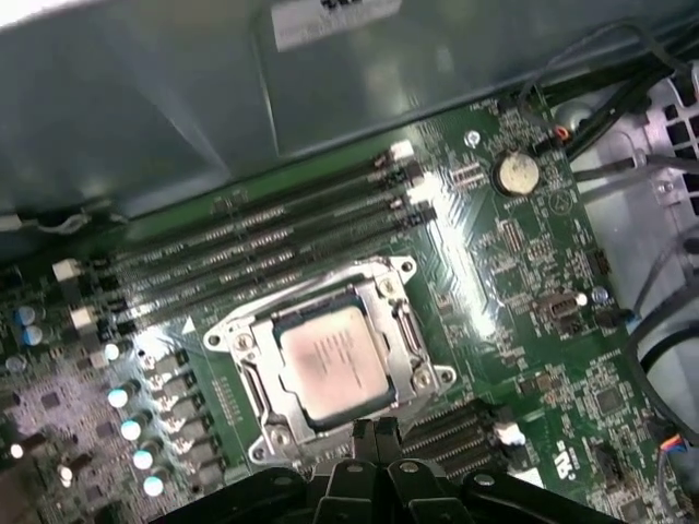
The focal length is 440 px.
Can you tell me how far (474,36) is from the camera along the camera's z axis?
0.135 m

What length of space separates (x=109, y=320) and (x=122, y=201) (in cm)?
5.0

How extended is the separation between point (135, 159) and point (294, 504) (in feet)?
0.363

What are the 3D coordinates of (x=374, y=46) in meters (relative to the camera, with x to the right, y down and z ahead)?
(0.007, -0.059, 0.115)

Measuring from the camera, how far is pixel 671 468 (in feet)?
0.723

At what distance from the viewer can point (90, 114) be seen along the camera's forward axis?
9.9 cm

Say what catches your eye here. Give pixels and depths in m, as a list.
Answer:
- metal-framed socket (243, 377): 0.192 m
- coin battery (516, 174): 0.205 m
- cpu (333, 366): 0.193 m

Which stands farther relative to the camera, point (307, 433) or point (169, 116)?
point (307, 433)

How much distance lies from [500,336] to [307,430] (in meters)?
0.102

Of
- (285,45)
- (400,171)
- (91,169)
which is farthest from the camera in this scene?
(400,171)

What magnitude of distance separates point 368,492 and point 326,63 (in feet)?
0.347

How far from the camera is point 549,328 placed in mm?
213

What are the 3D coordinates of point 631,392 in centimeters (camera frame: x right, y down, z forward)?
(14.4, 6.4, 21.8)

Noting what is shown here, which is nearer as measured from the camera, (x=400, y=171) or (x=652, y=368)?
(x=400, y=171)

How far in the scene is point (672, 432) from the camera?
0.696 feet

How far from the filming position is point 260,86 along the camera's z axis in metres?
0.115

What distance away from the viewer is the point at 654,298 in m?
0.231

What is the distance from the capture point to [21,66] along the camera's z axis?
0.075m
